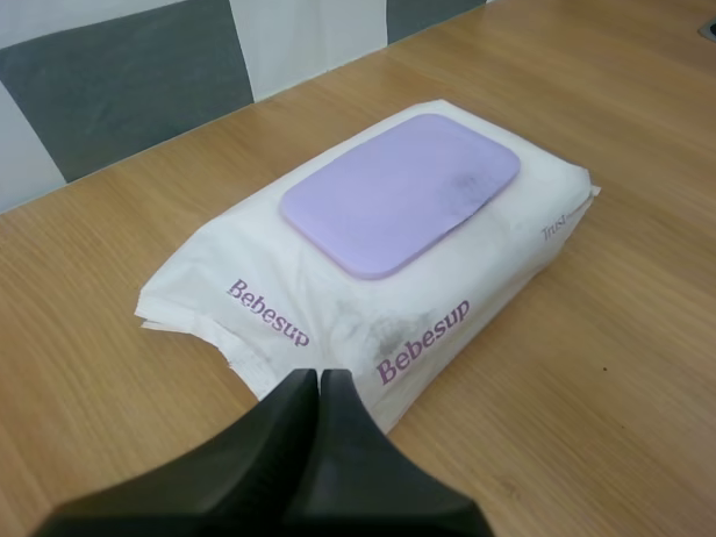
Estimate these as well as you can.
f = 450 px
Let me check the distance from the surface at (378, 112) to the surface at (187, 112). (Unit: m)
~0.148 metres
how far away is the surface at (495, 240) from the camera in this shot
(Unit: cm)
~19.5 centimetres
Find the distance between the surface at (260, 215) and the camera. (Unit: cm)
~20.4 centimetres
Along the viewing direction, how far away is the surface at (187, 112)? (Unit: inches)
~13.6 inches
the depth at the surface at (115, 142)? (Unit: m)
~0.321 metres
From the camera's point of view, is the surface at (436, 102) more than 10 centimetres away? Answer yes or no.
Yes
